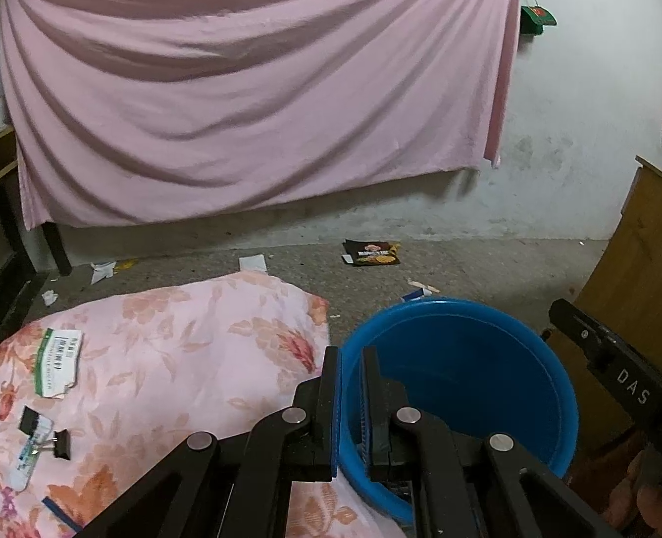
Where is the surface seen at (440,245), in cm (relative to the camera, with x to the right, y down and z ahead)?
(49.3, -11.0, 131.0)

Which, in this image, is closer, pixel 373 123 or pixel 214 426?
pixel 214 426

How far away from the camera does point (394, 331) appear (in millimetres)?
344

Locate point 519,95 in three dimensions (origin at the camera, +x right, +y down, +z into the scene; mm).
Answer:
(766, -729, 926)

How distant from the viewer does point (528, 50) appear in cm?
79.4

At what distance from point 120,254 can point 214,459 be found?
1325mm

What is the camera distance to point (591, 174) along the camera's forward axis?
1.203 meters

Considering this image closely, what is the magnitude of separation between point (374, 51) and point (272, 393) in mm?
971

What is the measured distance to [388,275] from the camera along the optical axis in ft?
3.676

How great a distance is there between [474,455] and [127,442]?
23.1 cm

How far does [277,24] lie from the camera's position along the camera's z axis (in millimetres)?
665

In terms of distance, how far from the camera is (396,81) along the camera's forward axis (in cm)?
81.1

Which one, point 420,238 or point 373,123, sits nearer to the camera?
point 373,123

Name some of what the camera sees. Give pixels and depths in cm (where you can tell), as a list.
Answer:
- dark snack bag (372,252): 122.3 cm
- white paper scrap (253,263): 112.8 cm
- blue tub (533,340): 30.4 cm
- thin blue strip (61,513)
- green-and-white paper packet (59,362)
- flowered quilt (186,340): 23.6 cm

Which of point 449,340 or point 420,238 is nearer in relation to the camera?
point 449,340

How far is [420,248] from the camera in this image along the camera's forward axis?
1.277 metres

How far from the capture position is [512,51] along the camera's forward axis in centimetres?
72.6

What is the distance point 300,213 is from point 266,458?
1115 millimetres
